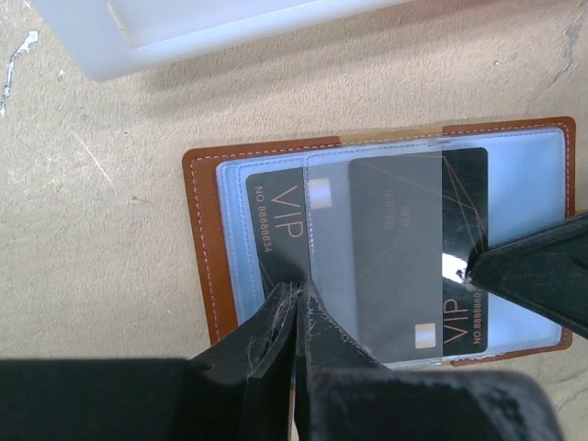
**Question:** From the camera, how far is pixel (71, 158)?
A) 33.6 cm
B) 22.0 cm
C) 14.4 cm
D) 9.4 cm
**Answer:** C

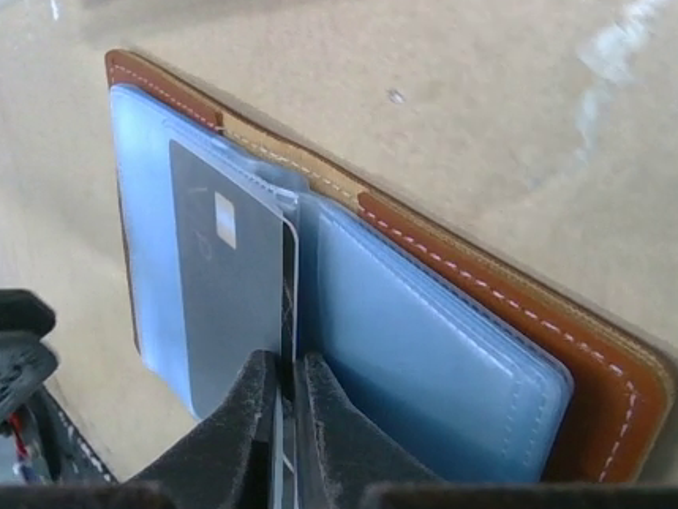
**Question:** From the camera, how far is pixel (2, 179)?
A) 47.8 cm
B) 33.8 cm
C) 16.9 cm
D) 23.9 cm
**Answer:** B

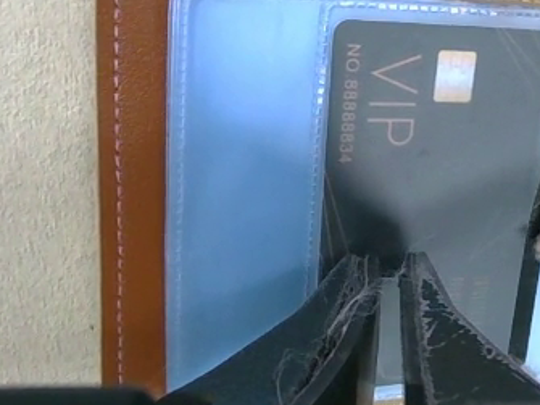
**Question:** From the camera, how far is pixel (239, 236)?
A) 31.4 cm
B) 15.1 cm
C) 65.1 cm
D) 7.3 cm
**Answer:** B

